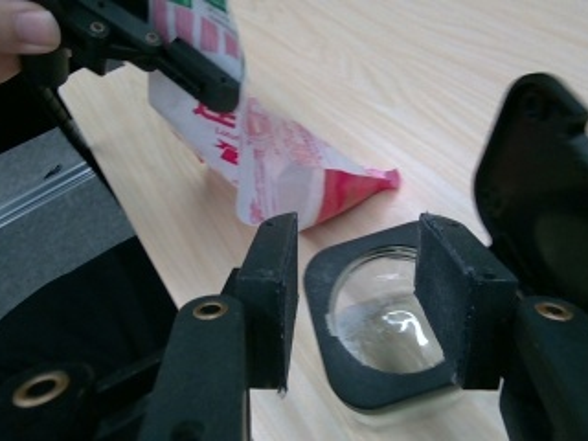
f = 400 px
> What's the distance to the spot at pixel (372,118) from the camera position, in cm? Reply in plain English.
About 34.3 centimeters.
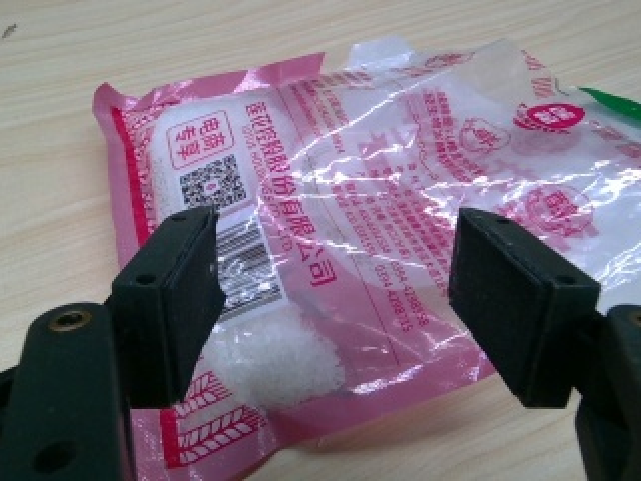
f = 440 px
> What's the distance to the spot at pixel (535,155) from the camera position, in cm? Reply in plain English.
About 15.9 centimeters.
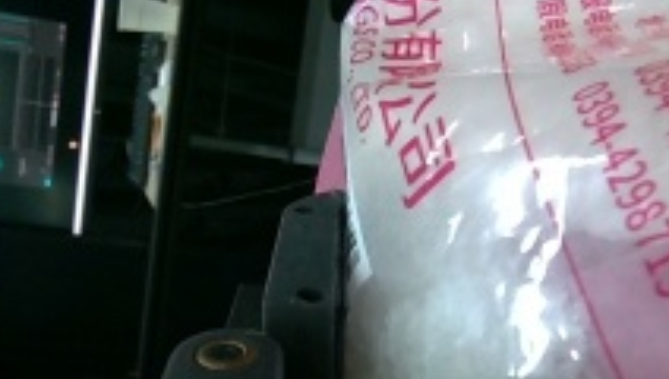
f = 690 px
> What's the distance to the spot at pixel (282,80) from the camera position, in cm? Reply in plain English.
About 194.0 centimeters.
